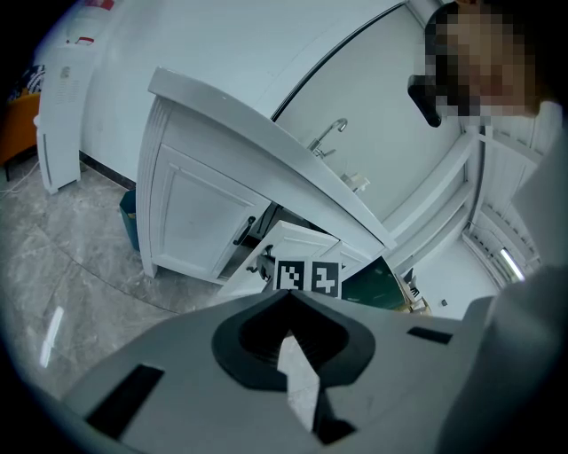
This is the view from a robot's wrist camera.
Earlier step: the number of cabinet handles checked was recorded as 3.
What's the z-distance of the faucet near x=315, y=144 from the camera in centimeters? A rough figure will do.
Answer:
61 centimeters or so.
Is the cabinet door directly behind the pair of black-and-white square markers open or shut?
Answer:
The cabinet door behind the markers is open.
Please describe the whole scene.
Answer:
A white cabinet with panelled doors and dark handles stands on a grey, marble-patterned floor, with a faucet above its countertop. A grey device with black parts and two black-and-white square markers occupies the foreground. A person whose face is pixelated appears at the upper right, and a bright ceiling light is visible on the right side.
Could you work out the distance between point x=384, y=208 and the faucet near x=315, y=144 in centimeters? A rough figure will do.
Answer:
Somewhere around 115 centimeters.
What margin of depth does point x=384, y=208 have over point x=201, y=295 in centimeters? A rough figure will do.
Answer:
69 centimeters, approximately.
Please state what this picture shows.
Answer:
The picture shows a tilted, wide-angle view of a white cabinet with a countertop and a faucet, seen from above a grey gripper device.
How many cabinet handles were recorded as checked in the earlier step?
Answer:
The earlier step recorded 3 cabinet handles as checked.
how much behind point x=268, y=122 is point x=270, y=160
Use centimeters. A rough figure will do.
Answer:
7 centimeters.
